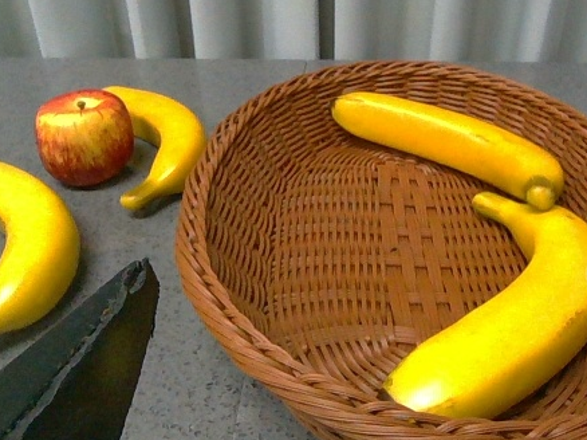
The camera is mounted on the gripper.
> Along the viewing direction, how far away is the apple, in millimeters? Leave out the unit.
378
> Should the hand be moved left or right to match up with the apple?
left
